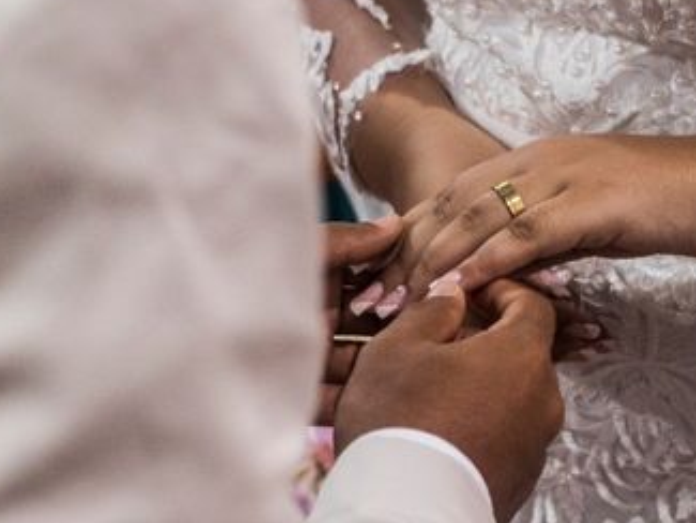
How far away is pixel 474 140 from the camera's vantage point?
1.27 metres

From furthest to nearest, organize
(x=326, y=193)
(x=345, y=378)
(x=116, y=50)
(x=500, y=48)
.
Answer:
1. (x=326, y=193)
2. (x=500, y=48)
3. (x=345, y=378)
4. (x=116, y=50)

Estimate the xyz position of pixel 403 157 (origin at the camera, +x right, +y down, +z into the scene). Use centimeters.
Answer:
(4, -8, 128)

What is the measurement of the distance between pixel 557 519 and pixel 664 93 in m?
0.34

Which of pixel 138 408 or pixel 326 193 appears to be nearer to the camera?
pixel 138 408

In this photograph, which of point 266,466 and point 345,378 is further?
point 345,378

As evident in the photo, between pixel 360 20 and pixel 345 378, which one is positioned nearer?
pixel 345 378

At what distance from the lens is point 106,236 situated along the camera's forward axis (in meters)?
0.41

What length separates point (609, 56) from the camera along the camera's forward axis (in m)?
1.21

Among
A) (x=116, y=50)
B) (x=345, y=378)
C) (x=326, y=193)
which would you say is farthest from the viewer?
(x=326, y=193)

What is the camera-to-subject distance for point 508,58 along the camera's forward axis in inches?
49.8

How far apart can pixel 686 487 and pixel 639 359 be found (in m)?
0.11

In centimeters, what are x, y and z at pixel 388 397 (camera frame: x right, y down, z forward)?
(2, 7, 89)

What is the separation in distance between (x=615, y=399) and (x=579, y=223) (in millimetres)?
212

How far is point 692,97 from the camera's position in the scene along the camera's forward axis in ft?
3.86

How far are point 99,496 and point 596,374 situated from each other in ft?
2.77

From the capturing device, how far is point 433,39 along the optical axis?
4.53 ft

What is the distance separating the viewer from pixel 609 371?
48.6 inches

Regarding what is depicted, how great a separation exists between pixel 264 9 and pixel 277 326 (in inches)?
3.3

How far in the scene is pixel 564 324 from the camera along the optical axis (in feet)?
3.71

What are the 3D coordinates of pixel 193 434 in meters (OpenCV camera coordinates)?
(-0.04, 0.04, 0.44)

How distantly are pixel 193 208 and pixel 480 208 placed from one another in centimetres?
69

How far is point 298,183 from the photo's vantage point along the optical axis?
0.45 meters
